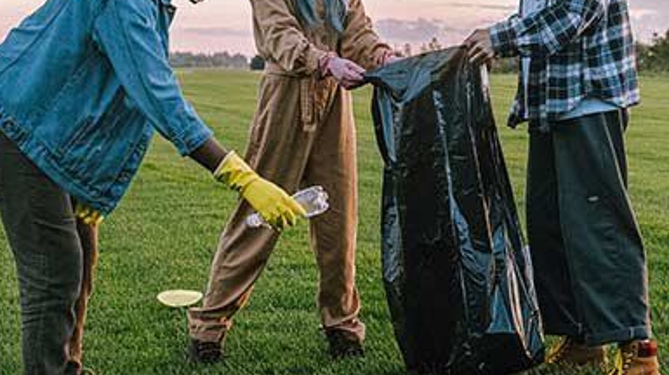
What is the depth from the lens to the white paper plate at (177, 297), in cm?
587.5
